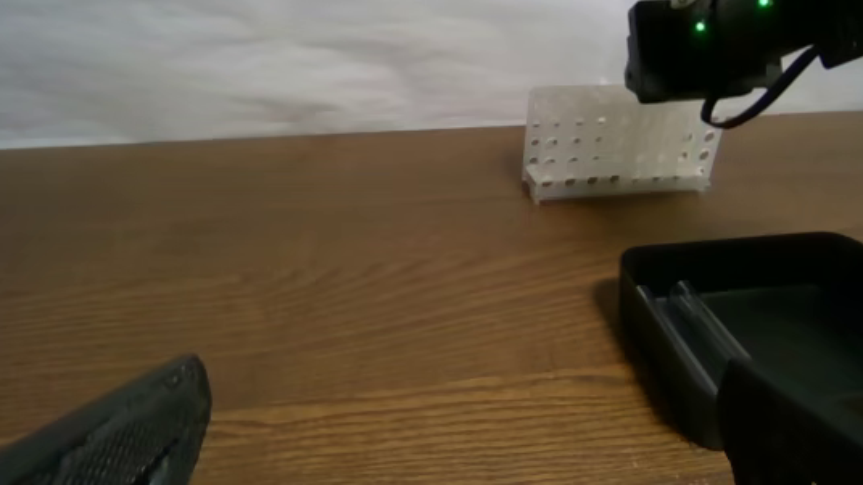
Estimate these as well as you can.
Quick question, how long is the white perforated plastic rack (cm)? Roughly is fine. Answer in JSON.
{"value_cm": 18}

Does the white perforated plastic rack measure wider than 6 centimetres across? Answer in JSON.
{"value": true}

